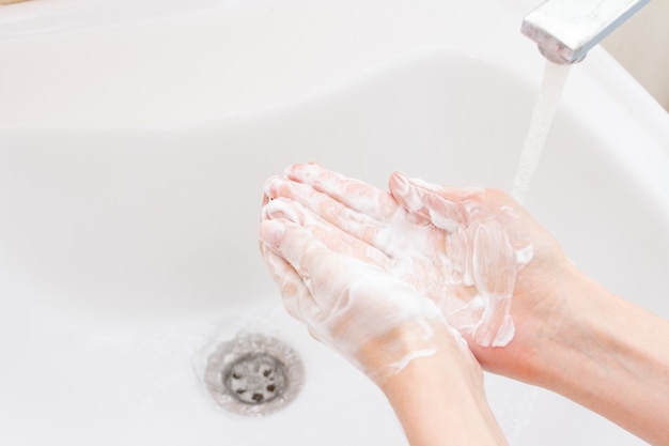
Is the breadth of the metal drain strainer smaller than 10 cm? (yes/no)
yes
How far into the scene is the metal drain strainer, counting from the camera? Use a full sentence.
The metal drain strainer sits 80.9 cm from the camera.
